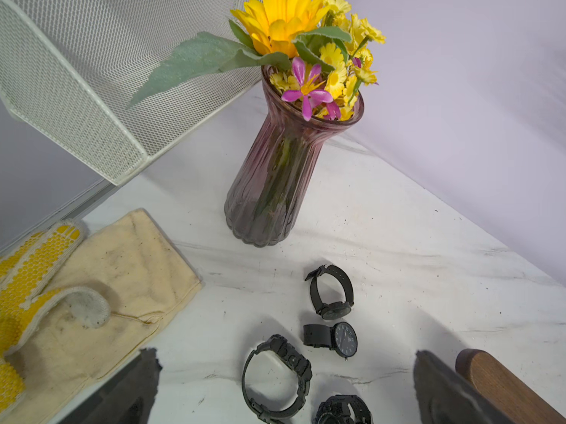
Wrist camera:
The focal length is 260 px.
Input: Lateral offset, tool tip to the chunky watch near <295, 361>?
Output: Right by 0.3 inches
Input: What's the forward offset of the chunky watch near <295, 361> from the fingertips along the tool axis?
Output: 4.7 inches
